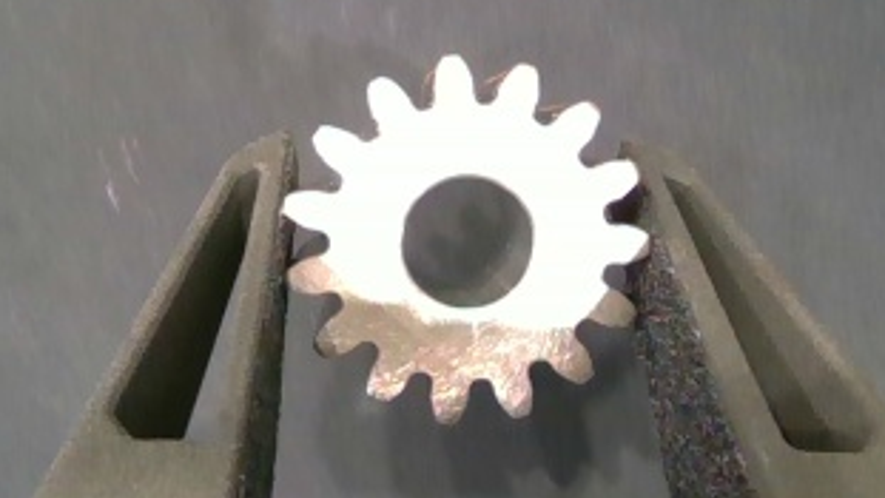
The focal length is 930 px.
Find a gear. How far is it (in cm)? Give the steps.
Position in the image: (468, 138)
Endpoints: (444, 58), (482, 380)
Size in pixels = √((482 - 444)² + (380 - 58)²) = 324 px
Actual size ≈ 3.7 cm
Depth = focal length · actual size / size in pixels = 930 · 3.7 / 324 = 10.6 cm
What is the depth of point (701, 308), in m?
0.091
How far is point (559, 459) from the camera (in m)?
0.161
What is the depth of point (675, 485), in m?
0.095
